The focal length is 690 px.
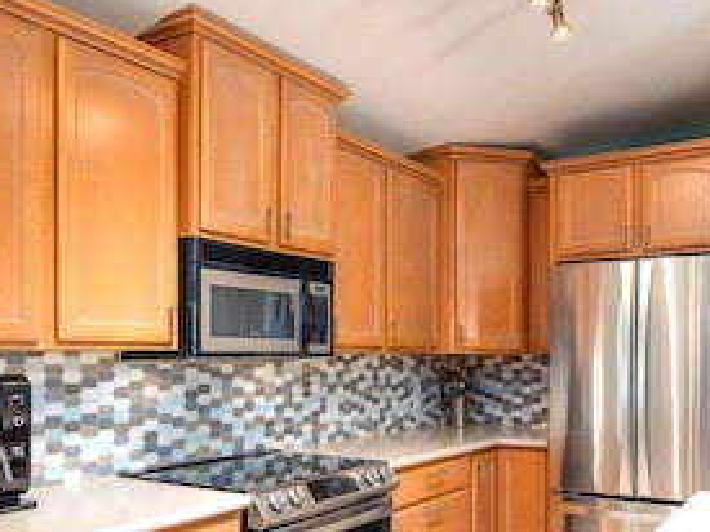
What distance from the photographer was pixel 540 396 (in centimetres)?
393

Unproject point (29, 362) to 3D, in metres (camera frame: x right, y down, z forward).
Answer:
(-0.99, 0.32, 2.23)

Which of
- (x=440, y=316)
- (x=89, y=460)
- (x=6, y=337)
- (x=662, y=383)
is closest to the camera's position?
(x=6, y=337)

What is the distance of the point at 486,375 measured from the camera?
415cm

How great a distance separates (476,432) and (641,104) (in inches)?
75.4

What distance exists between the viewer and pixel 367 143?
323 centimetres

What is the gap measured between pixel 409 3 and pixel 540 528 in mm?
2451

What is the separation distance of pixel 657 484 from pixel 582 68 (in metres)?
1.86

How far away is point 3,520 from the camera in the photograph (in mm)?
1805

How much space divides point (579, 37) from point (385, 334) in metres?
1.51

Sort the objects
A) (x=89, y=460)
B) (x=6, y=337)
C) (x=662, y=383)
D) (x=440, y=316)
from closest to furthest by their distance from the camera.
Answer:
1. (x=6, y=337)
2. (x=89, y=460)
3. (x=662, y=383)
4. (x=440, y=316)

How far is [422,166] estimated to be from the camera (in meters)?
3.63

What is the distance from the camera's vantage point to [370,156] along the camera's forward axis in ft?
10.8

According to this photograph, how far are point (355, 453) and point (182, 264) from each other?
1.22m

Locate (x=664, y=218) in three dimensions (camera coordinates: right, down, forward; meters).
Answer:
(1.47, -0.21, 3.16)

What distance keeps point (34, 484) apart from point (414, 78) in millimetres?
2097

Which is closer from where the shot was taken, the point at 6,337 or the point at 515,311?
the point at 6,337

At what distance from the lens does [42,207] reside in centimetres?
201

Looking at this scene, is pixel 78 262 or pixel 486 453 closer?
pixel 78 262

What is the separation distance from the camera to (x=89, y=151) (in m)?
2.13

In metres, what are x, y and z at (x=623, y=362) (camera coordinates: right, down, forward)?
(1.25, 0.45, 3.04)

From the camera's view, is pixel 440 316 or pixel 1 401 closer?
pixel 1 401

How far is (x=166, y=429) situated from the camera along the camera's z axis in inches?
102
